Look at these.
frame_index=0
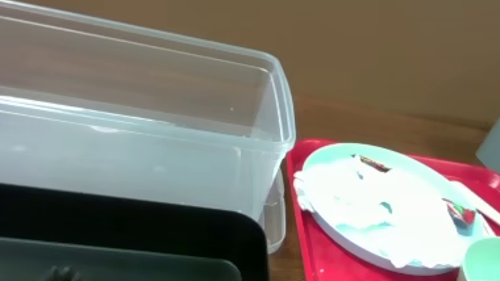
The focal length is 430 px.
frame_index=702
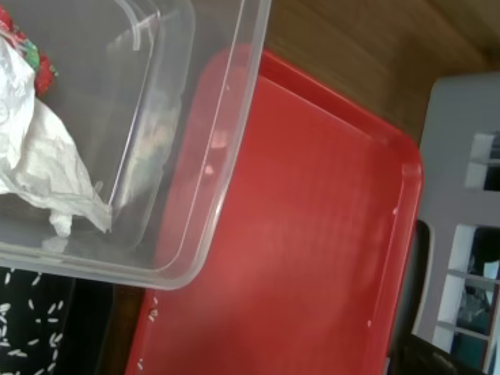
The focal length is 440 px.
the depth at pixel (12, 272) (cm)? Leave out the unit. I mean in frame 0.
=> 28.6
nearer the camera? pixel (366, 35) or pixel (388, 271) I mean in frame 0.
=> pixel (388, 271)
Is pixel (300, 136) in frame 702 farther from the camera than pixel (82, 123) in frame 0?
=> yep
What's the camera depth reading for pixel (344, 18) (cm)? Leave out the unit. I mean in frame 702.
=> 43.2
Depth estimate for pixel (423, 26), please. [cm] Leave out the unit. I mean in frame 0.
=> 59.1
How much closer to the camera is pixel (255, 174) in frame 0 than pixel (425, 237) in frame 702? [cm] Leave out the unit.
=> 19.4
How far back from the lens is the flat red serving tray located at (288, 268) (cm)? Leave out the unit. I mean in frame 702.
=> 39.4
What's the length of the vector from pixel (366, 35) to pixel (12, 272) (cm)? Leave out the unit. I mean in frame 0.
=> 50.0
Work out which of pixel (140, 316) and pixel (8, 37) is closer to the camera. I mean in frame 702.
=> pixel (8, 37)
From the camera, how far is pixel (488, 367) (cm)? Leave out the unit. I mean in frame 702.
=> 43.6
